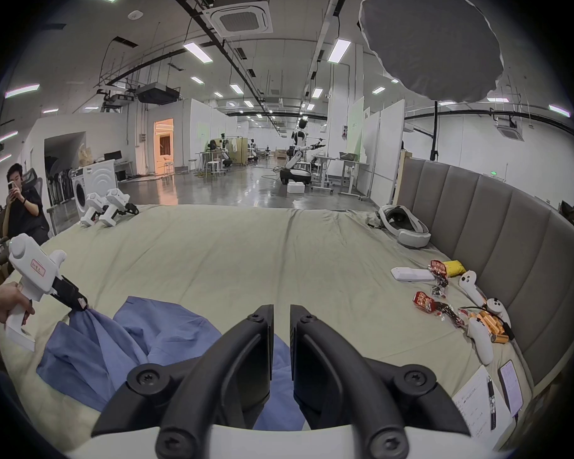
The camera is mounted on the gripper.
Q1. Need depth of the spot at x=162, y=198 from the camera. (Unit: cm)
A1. 317

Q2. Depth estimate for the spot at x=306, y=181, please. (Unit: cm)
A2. 389

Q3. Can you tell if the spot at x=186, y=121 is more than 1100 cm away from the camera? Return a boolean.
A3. false

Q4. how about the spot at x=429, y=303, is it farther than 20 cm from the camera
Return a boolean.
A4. true

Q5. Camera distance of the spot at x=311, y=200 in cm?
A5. 309

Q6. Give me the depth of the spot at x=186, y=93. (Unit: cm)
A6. 514

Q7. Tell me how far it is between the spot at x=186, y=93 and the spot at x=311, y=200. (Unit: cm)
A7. 708

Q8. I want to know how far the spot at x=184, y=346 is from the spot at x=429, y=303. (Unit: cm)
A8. 54

